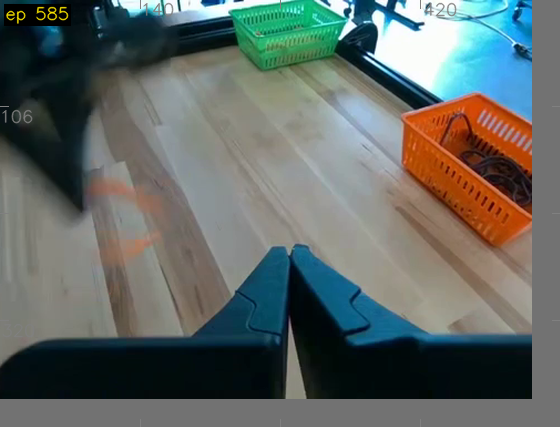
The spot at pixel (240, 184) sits 36.8 cm from the camera.
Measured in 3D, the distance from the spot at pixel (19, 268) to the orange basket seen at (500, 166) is 46.3 cm.
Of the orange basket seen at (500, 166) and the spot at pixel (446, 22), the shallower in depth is the orange basket seen at (500, 166).
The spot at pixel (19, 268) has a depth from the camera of 29.2 cm.
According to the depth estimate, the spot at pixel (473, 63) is 244.5 cm from the camera.
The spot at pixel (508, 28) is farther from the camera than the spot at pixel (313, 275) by 275.6 cm.
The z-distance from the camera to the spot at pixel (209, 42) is 57.9 cm.
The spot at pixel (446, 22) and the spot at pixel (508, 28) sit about 45.3 cm from each other.
